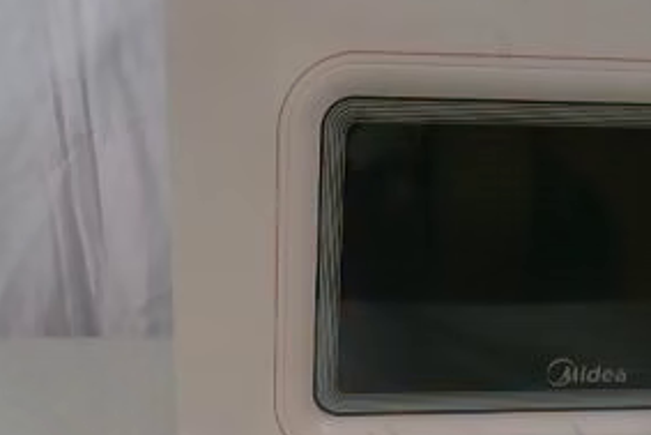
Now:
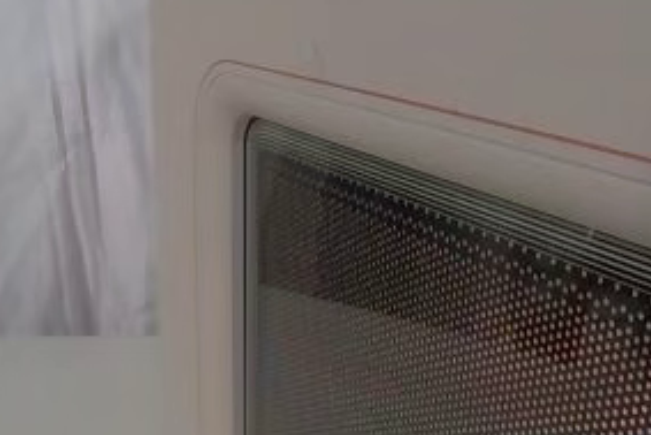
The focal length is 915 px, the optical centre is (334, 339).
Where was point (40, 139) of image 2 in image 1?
[42, 140]
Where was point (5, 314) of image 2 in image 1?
[7, 315]
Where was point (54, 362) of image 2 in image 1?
[56, 363]
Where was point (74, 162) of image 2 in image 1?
[76, 163]
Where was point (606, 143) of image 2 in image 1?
moved
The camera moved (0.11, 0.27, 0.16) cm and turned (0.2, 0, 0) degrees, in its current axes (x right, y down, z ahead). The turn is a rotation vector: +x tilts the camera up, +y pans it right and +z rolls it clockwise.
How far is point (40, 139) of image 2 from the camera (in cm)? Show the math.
Match in image 1: (42, 140)
Lens distortion: small
With the camera's turn undone = (42, 140) rotated by (-0.2, 0, 0) degrees = (42, 143)
Parallax in y = 143 - 139 = 4 px, too small to triangulate
Estimated depth ≈ 64.6 cm
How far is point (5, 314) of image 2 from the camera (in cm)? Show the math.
Match in image 1: (7, 315)
Lens distortion: small
With the camera's turn undone = (7, 315) rotated by (-0.2, 0, 0) degrees = (7, 318)
Parallax in y = 318 - 314 = 4 px, too small to triangulate
Estimated depth ≈ 69.0 cm
